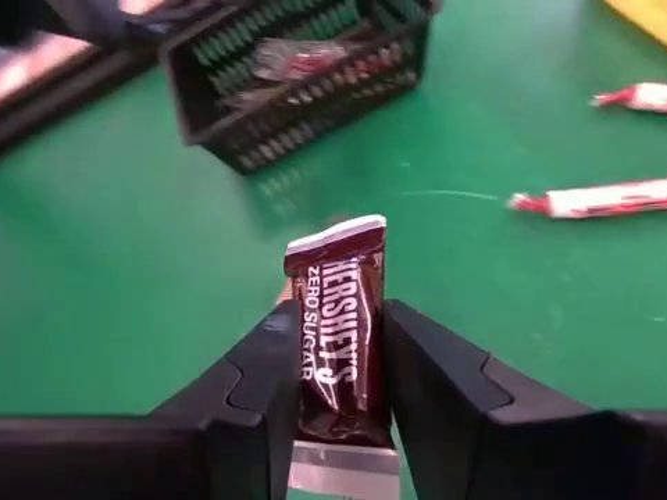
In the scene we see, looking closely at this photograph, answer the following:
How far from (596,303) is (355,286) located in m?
0.13

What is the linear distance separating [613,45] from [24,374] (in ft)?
1.30

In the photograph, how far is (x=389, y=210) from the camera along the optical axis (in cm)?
24.6

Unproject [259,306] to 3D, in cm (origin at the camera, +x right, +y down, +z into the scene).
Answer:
(-4.0, 3.0, 24.2)

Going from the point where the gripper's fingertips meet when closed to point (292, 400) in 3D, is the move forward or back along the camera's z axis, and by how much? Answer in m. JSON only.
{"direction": "back", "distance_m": 0.030}

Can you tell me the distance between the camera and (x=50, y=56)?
0.43 m

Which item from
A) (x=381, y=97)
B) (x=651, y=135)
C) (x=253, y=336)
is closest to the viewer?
(x=253, y=336)

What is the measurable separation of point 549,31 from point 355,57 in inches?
4.84

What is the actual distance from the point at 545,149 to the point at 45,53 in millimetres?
477

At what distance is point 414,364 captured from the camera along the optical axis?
0.274 feet

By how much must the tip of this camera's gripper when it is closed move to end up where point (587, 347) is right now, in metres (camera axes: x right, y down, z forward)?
(0.097, 0.021, 0.076)

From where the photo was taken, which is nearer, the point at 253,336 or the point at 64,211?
the point at 253,336

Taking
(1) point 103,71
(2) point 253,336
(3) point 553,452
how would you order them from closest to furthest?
1. (3) point 553,452
2. (2) point 253,336
3. (1) point 103,71

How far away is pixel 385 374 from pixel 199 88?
27.8cm

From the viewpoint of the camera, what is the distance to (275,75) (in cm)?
32.0

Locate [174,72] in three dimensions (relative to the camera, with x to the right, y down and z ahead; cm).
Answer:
(-10.3, -11.5, 28.7)

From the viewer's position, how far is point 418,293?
8.57 inches

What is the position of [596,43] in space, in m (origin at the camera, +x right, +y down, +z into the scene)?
(0.146, -0.115, 0.258)

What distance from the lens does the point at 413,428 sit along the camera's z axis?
8.5 centimetres

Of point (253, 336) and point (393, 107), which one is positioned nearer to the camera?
point (253, 336)

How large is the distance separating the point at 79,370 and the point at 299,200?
0.17 m

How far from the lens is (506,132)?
0.25 m

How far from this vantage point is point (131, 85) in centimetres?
40.5

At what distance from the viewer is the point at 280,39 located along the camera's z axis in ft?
1.04

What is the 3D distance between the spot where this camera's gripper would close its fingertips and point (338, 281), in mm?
12

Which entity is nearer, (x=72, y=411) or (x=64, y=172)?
(x=72, y=411)

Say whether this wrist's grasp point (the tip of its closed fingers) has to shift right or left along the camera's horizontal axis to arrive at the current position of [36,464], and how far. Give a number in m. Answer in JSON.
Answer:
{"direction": "left", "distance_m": 0.027}
